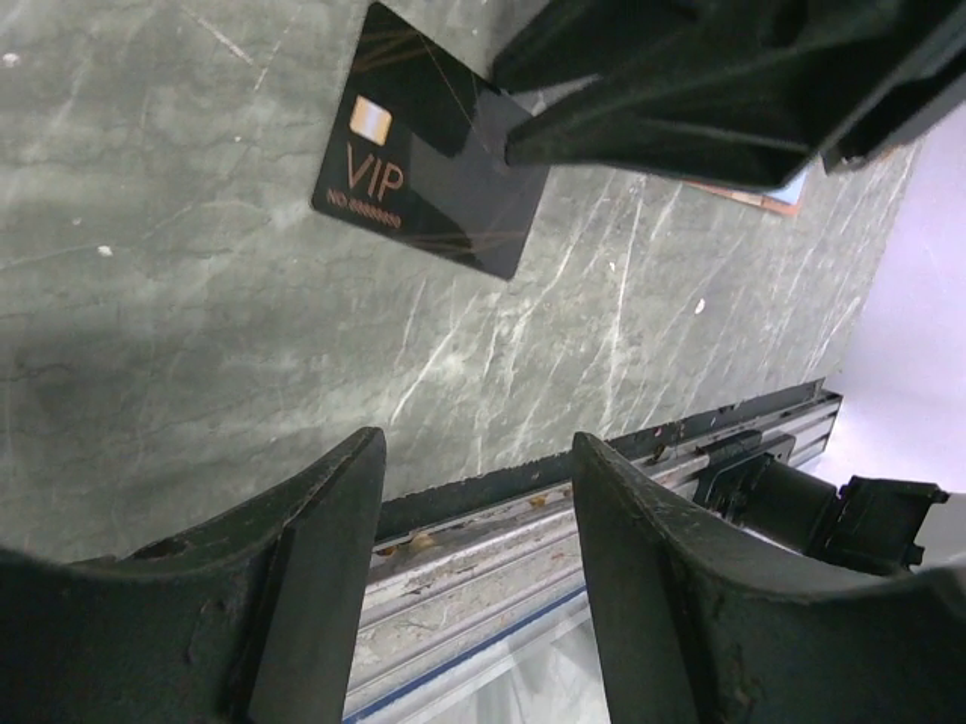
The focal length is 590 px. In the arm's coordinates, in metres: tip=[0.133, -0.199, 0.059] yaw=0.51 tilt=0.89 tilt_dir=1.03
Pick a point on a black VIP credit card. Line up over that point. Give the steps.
Black VIP credit card: pixel (414, 172)
Going straight down, the gripper lands at: (364, 374)
Offset right in the picture ≈ 0.023 m
Offset up in the picture ≈ 0.057 m
Picture right, in the arm's axes = (cos(yaw), sin(yaw)) = (cos(0.51), sin(0.51)) = (0.873, 0.488)
Picture up, in the arm's axes = (-sin(yaw), cos(yaw)) = (-0.488, 0.873)
Move = offset right × picture right + offset up × picture up = 0.023 × (0.873, 0.488) + 0.057 × (-0.488, 0.873) = (-0.008, 0.061) m
New position = tip + move = (0.133, -0.199) + (-0.008, 0.061) = (0.125, -0.138) m
Distance to move = √((-0.008)² + 0.061²) = 0.062 m
Lined up already (within 0.02 m)? 0.062 ≥ 0.02, so no
